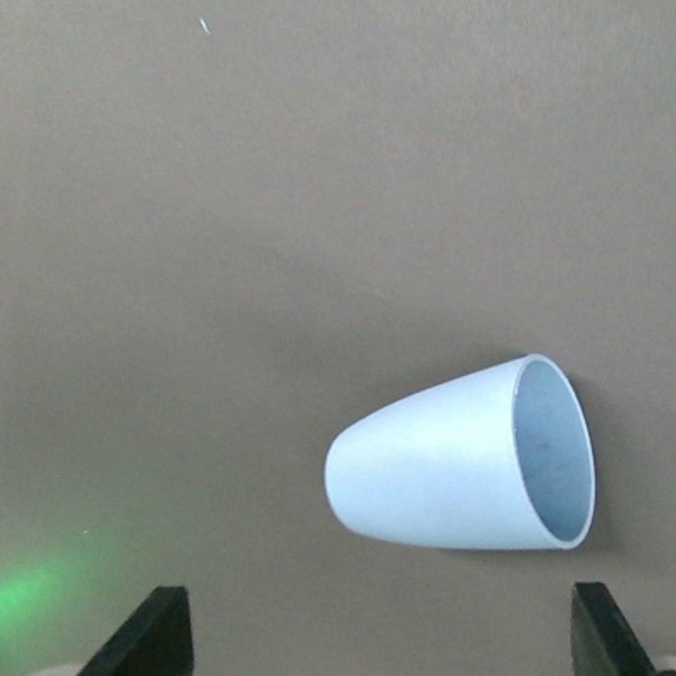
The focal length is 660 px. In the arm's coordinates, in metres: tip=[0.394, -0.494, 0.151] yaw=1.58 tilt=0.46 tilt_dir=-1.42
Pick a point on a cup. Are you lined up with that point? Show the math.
Cup: pixel (462, 457)
Spot straight below the gripper: (499, 515)
Error right in the picture ~ -0.013 m
Error up in the picture ~ 0.021 m
Picture right, in the arm's axes = (cos(yaw), sin(yaw)) = (cos(1.58), sin(1.58)) = (-0.009, 1.000)
Picture up, in the arm's axes = (-sin(yaw), cos(yaw)) = (-1.000, -0.009)
Move = error right * picture right + error up * picture up = -0.013 * (-0.009, 1.000) + 0.021 * (-1.000, -0.009) = (-0.021, -0.013) m
Target = tip + move = (0.394, -0.494) + (-0.021, -0.013) = (0.373, -0.507) m
Distance to move = sqrt((-0.021)**2 + (-0.013)**2) = 0.025 m
Lined up (within 0.02 m)? 0.025 >= 0.02, so no
